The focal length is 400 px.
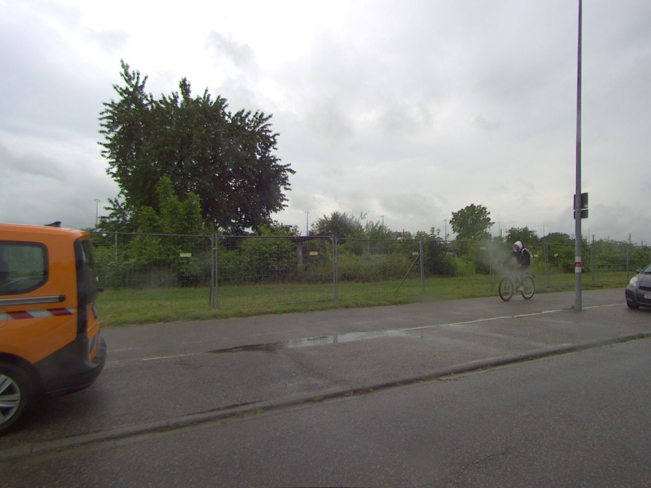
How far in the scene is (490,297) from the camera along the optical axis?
1222 cm

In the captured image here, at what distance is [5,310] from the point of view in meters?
3.39

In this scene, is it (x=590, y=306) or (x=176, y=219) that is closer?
(x=590, y=306)

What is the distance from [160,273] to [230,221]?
9.35 m

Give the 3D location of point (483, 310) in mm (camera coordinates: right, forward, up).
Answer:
(3888, 9873, -1588)

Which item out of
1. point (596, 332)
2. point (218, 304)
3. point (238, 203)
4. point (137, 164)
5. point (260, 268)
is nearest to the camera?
point (596, 332)

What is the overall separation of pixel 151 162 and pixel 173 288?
14.3m

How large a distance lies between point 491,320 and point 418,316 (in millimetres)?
1514

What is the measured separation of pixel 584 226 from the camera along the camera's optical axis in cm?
1077

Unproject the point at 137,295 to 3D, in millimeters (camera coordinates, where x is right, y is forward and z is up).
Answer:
(-6002, 12767, -1593)

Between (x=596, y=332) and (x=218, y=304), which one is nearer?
(x=596, y=332)

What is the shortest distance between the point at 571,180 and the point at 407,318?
6.42 m

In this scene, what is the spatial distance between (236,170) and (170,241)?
8420mm

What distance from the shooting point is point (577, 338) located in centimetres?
691

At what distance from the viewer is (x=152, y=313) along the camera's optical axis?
339 inches

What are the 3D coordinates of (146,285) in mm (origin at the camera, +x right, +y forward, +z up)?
(-6689, 14963, -1493)

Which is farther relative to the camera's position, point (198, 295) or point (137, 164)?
point (137, 164)

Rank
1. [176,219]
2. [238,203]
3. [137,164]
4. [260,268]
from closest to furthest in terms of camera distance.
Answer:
[176,219] < [260,268] < [137,164] < [238,203]

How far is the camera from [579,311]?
32.2ft

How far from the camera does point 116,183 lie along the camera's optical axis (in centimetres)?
2418

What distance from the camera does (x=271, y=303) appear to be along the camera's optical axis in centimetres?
1010

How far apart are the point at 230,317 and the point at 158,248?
30.5 feet

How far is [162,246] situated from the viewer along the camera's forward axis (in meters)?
17.5
